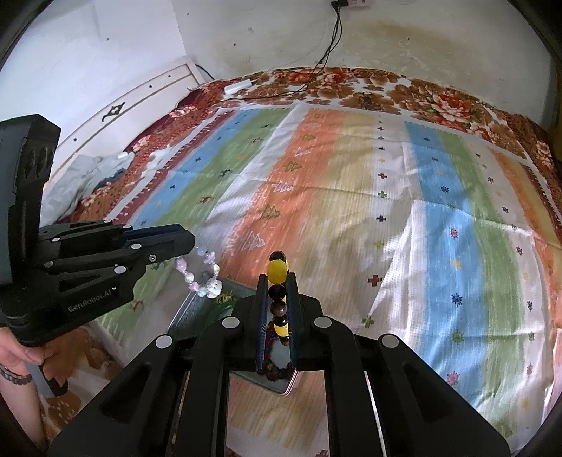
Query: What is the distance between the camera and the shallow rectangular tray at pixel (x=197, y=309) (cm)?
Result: 22.3 cm.
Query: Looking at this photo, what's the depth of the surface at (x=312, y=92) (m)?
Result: 0.733 m.
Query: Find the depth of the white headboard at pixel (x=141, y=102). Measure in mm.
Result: 772 mm.
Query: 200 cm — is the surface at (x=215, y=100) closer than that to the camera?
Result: Yes.
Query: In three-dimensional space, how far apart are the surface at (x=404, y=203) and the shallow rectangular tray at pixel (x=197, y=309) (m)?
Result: 0.362 m.
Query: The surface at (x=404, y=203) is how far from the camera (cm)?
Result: 33.4 cm.
